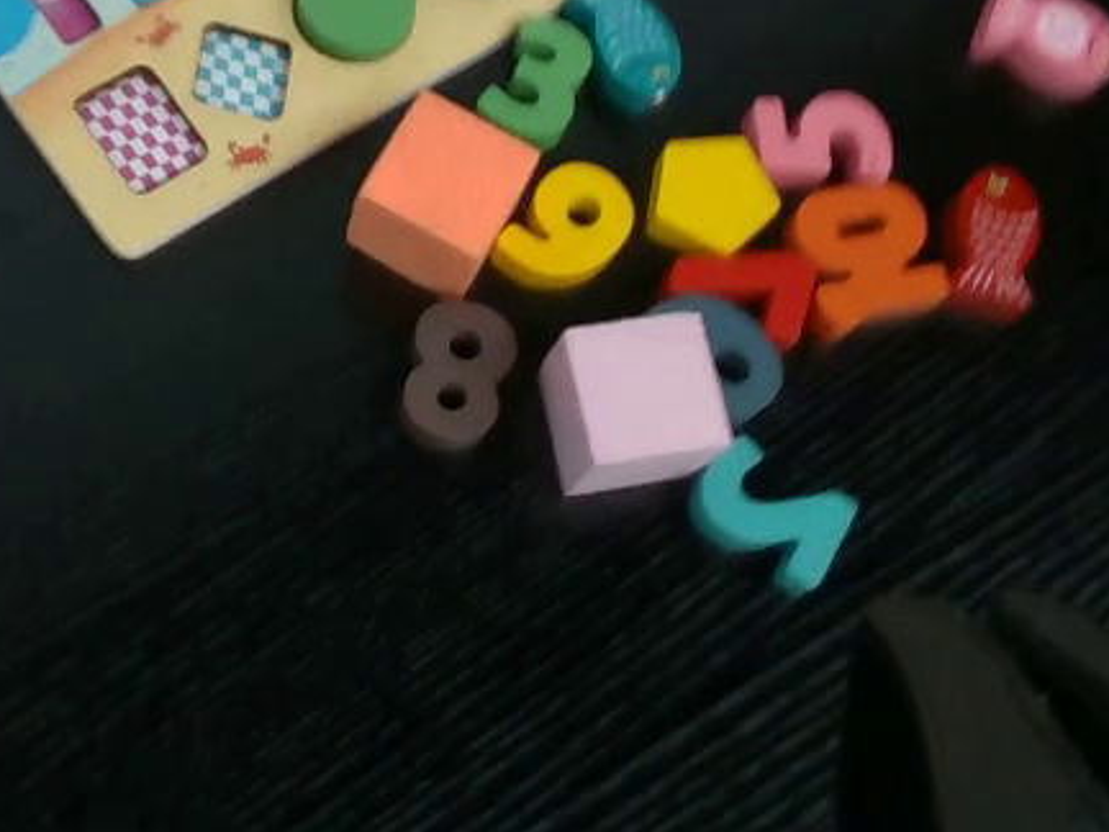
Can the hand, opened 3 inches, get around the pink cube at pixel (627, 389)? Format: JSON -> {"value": true}
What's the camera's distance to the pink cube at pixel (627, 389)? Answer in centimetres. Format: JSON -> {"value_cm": 39.5}
